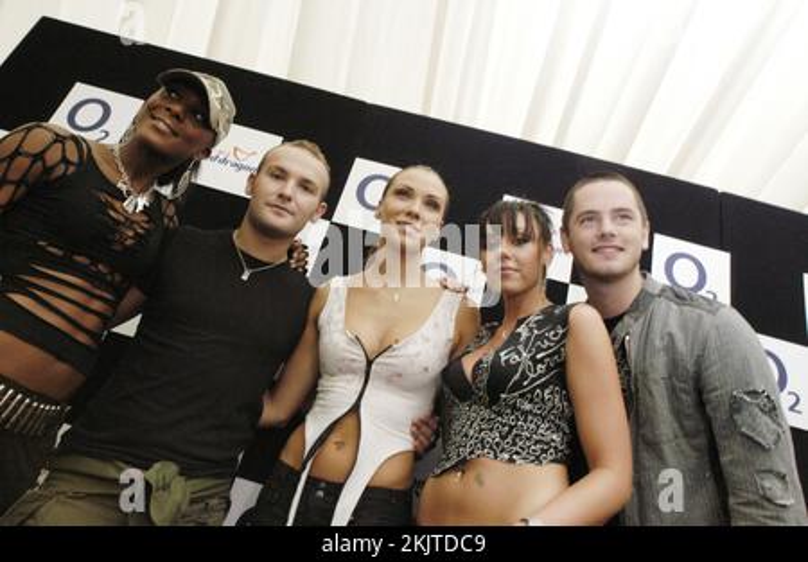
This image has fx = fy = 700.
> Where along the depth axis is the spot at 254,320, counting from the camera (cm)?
167 centimeters
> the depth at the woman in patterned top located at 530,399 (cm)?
147 centimeters
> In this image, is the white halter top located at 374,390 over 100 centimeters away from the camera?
Yep
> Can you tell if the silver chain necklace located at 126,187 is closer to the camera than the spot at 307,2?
Yep
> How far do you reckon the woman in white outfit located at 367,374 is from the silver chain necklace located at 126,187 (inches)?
29 inches
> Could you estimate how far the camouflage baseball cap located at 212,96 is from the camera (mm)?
1785 millimeters
